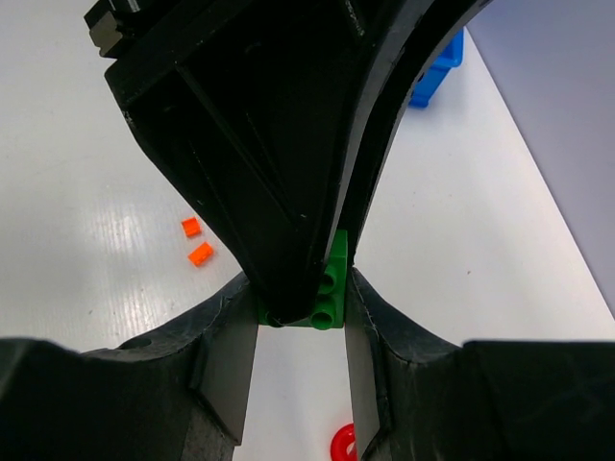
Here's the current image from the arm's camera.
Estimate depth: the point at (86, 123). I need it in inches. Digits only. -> 16.4
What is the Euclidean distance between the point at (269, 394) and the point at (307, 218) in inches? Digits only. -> 12.0
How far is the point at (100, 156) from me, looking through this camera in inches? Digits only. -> 16.0
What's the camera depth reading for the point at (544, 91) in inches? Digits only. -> 17.2
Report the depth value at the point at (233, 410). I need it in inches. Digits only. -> 3.9
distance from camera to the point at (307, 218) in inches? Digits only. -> 4.1
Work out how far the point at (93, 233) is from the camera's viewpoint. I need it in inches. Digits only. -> 15.1
